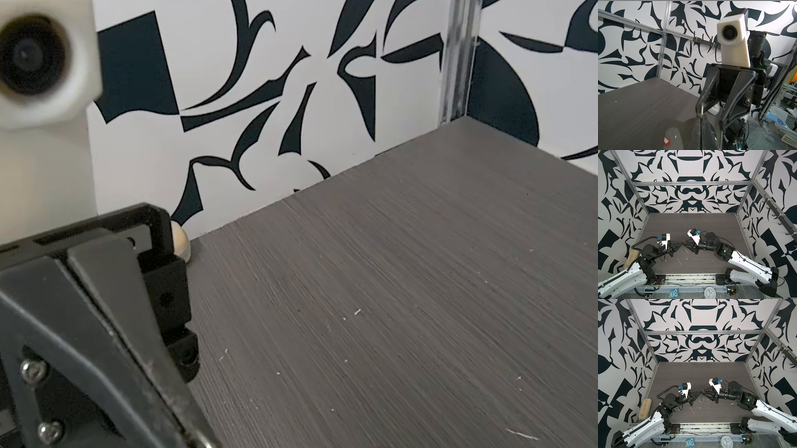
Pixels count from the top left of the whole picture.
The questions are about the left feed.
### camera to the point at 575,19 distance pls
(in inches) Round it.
28 inches

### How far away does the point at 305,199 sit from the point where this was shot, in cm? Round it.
75 centimetres

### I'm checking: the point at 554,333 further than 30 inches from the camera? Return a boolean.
False

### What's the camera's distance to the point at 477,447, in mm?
442 millimetres

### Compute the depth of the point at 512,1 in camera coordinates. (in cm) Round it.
78 centimetres

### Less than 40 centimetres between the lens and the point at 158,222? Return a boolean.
True

